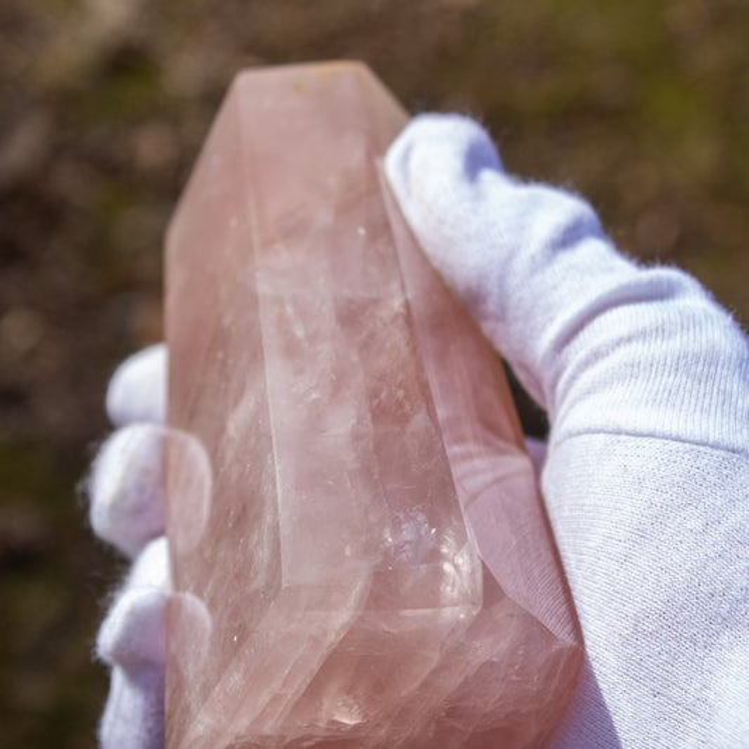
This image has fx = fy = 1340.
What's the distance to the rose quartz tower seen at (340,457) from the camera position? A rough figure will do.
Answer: 8in
